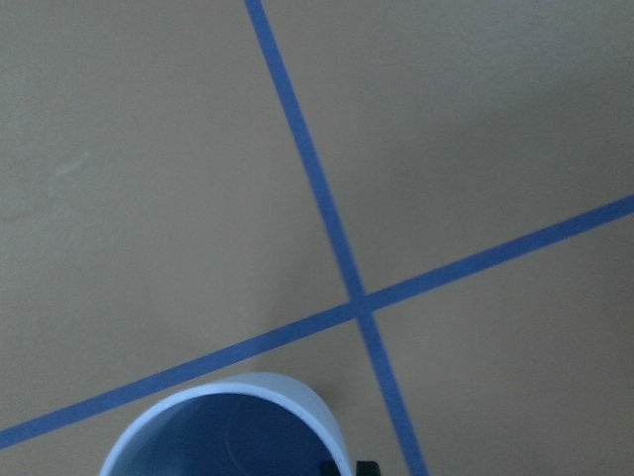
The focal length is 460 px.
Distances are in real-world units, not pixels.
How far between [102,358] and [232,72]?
19.2 centimetres

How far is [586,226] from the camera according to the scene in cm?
26.9

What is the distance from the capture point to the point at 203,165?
0.28 m

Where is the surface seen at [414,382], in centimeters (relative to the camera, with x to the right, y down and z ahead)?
(5.5, 8.0, 26.2)

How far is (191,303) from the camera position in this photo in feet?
0.90

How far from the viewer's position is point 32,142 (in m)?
0.29

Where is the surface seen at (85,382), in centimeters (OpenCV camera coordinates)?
(-13.6, 8.3, 27.1)

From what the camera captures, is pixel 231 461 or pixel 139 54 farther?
pixel 139 54

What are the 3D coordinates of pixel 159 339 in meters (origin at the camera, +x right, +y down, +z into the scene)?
(-0.093, 0.058, 0.272)

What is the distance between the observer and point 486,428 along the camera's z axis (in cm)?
25.7

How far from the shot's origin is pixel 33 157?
29.2 centimetres

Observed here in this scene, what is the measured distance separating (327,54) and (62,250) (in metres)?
0.20

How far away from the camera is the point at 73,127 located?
0.29 meters

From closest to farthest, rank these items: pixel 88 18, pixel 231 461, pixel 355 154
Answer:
pixel 231 461 < pixel 355 154 < pixel 88 18

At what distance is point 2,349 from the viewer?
276 millimetres

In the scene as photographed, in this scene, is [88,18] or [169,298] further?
[88,18]

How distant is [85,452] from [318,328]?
0.500ft

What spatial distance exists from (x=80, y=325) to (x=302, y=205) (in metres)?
0.15

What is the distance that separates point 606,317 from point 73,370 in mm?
311

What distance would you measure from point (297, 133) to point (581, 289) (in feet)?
0.62

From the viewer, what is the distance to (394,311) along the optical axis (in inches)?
10.53

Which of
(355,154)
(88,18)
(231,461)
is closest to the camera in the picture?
(231,461)

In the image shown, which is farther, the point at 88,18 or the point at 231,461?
the point at 88,18
